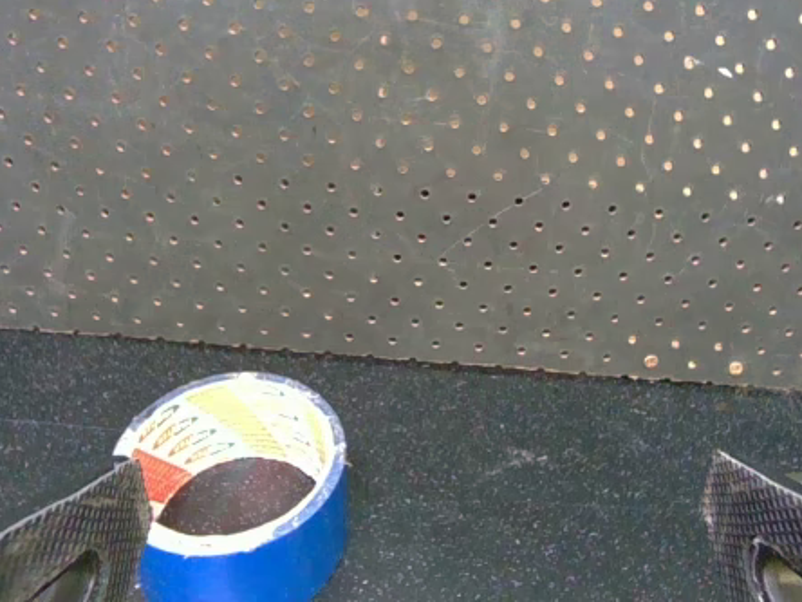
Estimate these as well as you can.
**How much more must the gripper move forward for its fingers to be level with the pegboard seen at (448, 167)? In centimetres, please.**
23.3 cm

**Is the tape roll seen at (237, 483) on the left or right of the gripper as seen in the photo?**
left

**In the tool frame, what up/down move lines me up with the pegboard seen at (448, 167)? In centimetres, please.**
down: 2.2 cm

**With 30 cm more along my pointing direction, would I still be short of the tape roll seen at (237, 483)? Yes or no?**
no

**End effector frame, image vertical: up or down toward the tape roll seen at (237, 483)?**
down

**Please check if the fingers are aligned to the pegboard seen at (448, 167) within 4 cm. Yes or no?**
yes

